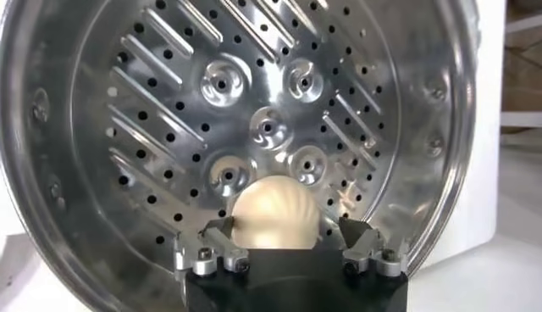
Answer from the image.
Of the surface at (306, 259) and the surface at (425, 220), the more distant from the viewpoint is the surface at (425, 220).
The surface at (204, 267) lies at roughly 14.0 centimeters from the camera.
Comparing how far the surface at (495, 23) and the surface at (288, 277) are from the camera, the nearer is the surface at (288, 277).
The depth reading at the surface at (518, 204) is 76.9 centimeters.
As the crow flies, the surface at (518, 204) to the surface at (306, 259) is 91.1 centimeters.
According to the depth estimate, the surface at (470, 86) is 21.5 centimeters from the camera.
